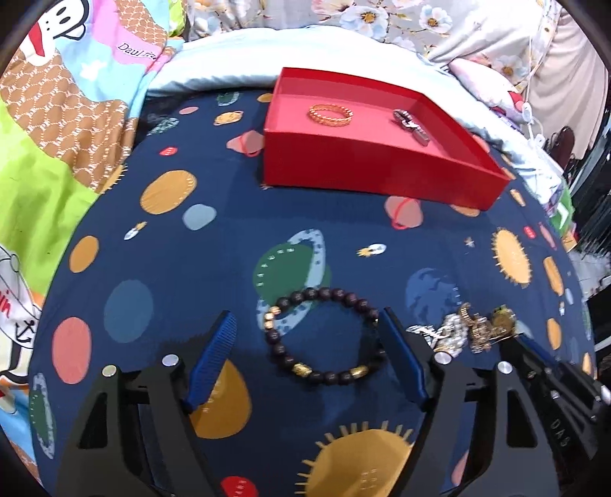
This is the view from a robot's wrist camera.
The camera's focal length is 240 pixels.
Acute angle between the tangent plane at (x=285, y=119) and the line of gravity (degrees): 88°
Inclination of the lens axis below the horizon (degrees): 55°
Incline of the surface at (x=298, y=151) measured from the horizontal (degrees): 87°
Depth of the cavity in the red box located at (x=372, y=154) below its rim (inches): 2 inches
